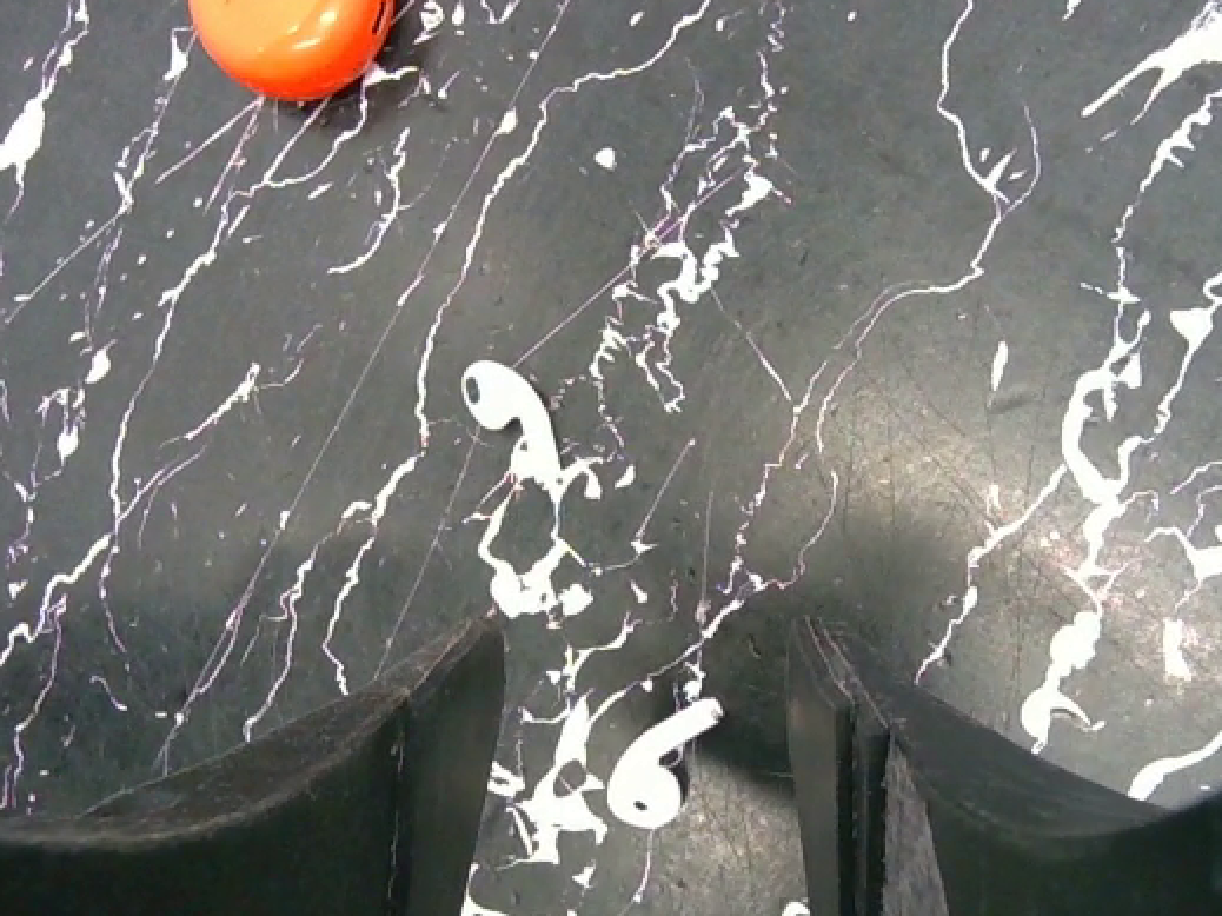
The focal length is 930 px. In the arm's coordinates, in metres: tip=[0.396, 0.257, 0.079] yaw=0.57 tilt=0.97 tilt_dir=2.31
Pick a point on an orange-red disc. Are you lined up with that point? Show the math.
Orange-red disc: pixel (293, 24)
Spot straight below the gripper: (716, 622)
Offset right in the picture ≈ -0.095 m
Offset up in the picture ≈ 0.138 m
Picture right, in the arm's axes = (cos(yaw), sin(yaw)) = (cos(0.57), sin(0.57)) = (0.842, 0.540)
Picture up, in the arm's axes = (-sin(yaw), cos(yaw)) = (-0.540, 0.842)
Move = offset right × picture right + offset up × picture up = -0.095 × (0.842, 0.540) + 0.138 × (-0.540, 0.842) = (-0.155, 0.065) m
New position = tip + move = (0.396, 0.257) + (-0.155, 0.065) = (0.241, 0.322) m
Distance to move = √((-0.155)² + 0.065²) = 0.168 m
Lined up (within 0.02 m)? 0.168 ≥ 0.02, so no
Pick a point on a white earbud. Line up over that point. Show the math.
White earbud: pixel (641, 785)
Spot straight below the gripper: (716, 622)
Offset right in the picture ≈ -0.016 m
Offset up in the picture ≈ -0.036 m
Picture right, in the arm's axes = (cos(yaw), sin(yaw)) = (cos(0.57), sin(0.57)) = (0.842, 0.540)
Picture up, in the arm's axes = (-sin(yaw), cos(yaw)) = (-0.540, 0.842)
Move = offset right × picture right + offset up × picture up = -0.016 × (0.842, 0.540) + (-0.036) × (-0.540, 0.842) = (0.006, -0.039) m
New position = tip + move = (0.396, 0.257) + (0.006, -0.039) = (0.402, 0.218) m
Distance to move = √(0.006² + (-0.039)²) = 0.039 m
Already lined up (within 0.02 m)? 0.039 ≥ 0.02, so no
